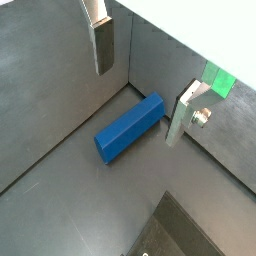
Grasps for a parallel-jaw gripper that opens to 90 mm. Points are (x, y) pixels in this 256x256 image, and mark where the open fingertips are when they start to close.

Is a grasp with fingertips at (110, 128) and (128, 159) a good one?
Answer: Yes

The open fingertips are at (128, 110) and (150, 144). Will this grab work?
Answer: Yes

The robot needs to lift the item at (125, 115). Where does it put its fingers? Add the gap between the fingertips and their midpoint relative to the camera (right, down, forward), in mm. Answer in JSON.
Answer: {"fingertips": [[120, 114], [144, 152]], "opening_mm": 87, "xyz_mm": [15, 5, 329]}

